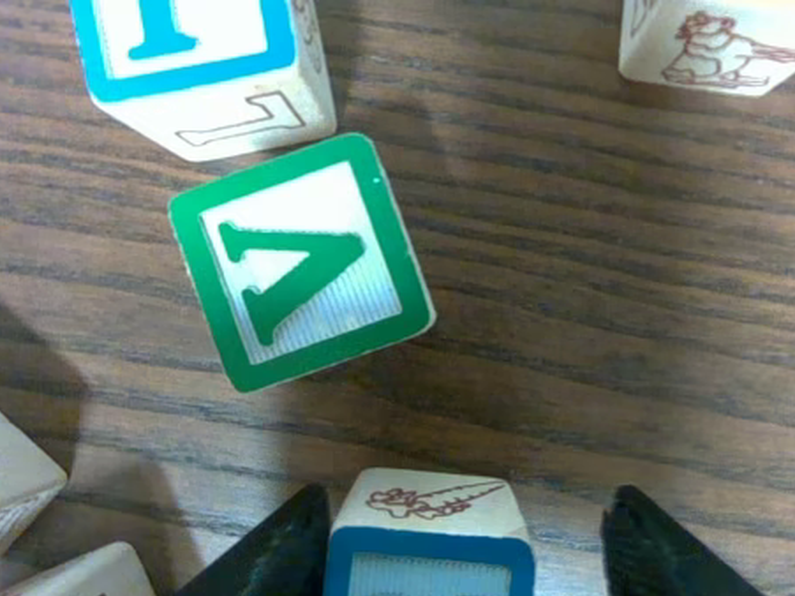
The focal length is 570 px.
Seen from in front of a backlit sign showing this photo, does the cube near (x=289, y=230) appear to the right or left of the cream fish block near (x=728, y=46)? left
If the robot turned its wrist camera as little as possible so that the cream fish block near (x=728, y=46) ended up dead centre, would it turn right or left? right
